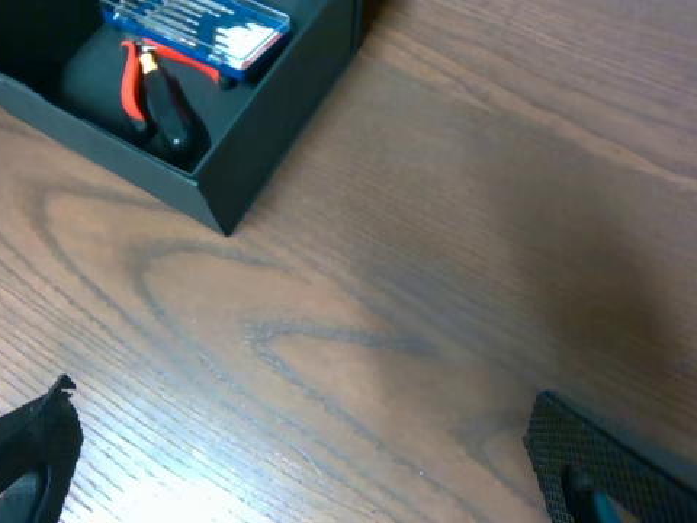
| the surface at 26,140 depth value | 326 mm. |
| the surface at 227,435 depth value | 272 mm. |
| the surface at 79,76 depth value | 346 mm. |
